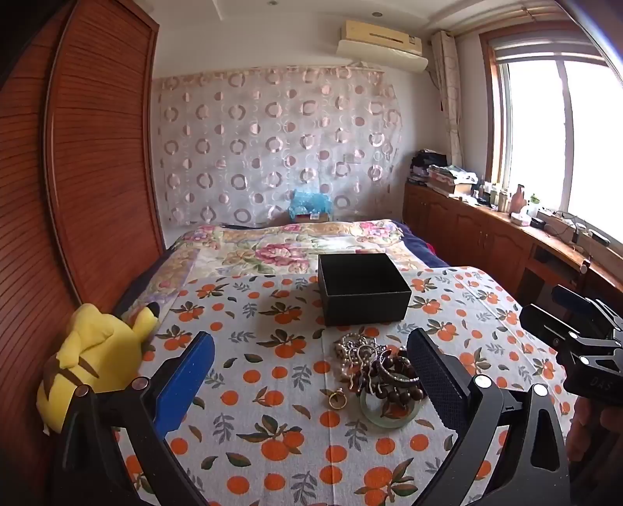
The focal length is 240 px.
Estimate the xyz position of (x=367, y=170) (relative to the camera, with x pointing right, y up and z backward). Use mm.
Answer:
(531, 886, -2093)

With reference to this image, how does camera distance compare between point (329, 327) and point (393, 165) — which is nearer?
point (329, 327)

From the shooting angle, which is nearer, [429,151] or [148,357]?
[148,357]

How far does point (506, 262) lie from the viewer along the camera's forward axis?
3.630ft

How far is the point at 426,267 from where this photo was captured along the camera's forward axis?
110.0cm

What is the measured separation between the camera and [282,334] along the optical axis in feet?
1.092

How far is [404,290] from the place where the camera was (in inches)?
13.71

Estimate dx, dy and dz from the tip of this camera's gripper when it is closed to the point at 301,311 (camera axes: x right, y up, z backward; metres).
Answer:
(-0.015, -0.041, -0.248)

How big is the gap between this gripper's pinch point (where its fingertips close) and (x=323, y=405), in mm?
158

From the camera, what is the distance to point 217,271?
104.8cm

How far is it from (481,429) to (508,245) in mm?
1559

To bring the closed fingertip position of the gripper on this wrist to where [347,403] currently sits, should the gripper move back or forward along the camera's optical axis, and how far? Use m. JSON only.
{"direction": "forward", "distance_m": 0.103}

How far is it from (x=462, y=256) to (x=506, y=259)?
1.388 ft

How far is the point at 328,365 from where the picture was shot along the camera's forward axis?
28.5cm

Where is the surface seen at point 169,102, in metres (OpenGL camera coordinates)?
(-1.277, 1.462, -1.511)

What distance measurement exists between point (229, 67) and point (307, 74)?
70.0cm

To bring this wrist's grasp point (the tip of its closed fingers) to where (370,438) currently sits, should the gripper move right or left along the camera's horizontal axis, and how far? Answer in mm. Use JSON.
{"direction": "right", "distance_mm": 61}

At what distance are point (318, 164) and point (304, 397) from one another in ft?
6.918

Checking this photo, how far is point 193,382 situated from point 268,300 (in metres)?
0.324

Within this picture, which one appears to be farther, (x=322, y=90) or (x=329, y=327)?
(x=322, y=90)

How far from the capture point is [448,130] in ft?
5.567

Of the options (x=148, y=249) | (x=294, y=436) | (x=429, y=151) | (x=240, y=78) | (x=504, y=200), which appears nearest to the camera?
(x=294, y=436)

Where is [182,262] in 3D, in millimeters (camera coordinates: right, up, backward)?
(-613, 13, -1031)

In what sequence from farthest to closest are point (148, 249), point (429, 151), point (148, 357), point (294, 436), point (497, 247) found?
point (429, 151), point (497, 247), point (148, 249), point (148, 357), point (294, 436)

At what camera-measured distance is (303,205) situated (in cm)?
214.2

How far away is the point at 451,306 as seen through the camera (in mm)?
377

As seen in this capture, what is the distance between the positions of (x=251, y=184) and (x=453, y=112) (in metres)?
2.018
